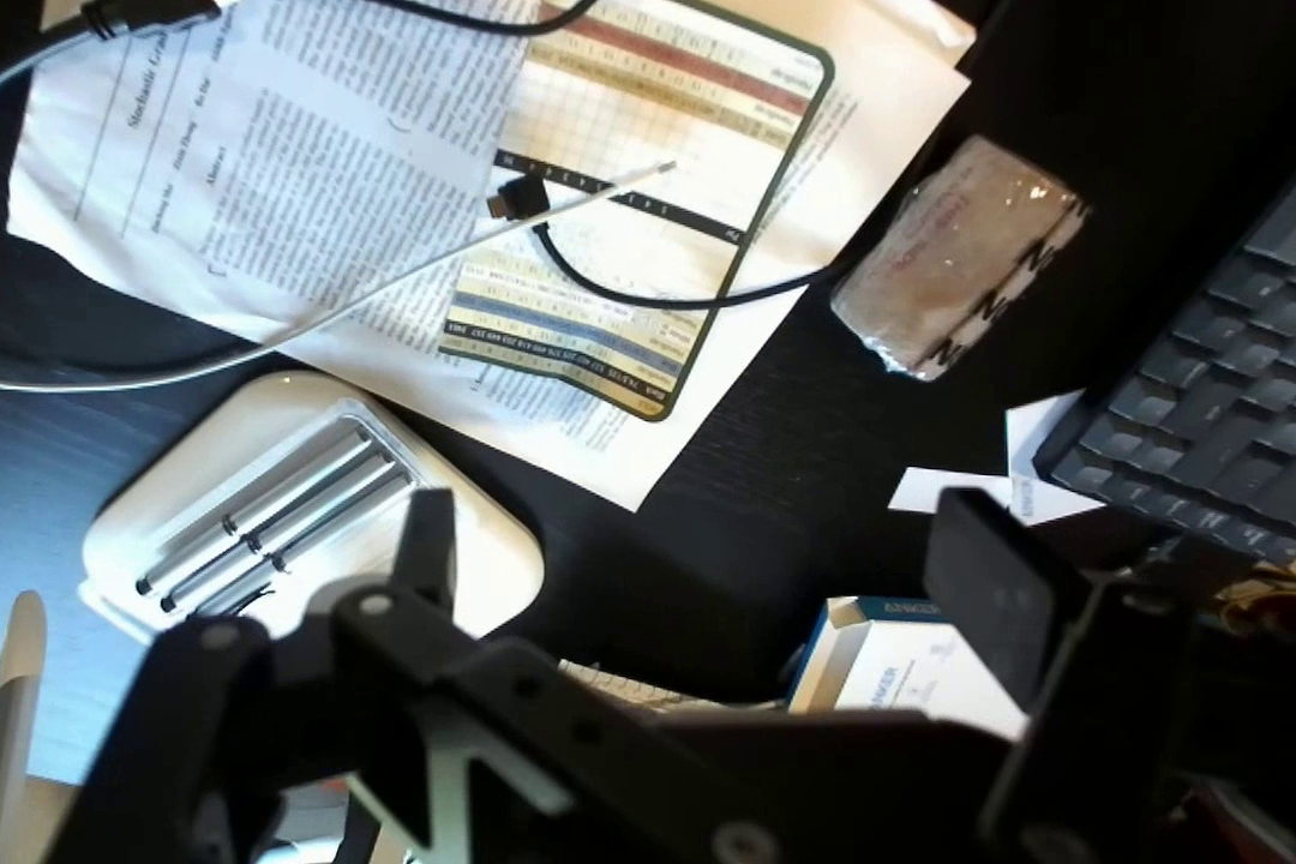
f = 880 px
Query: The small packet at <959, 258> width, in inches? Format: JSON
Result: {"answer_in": 1.9}
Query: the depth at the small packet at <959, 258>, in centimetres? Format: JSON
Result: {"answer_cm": 30.5}
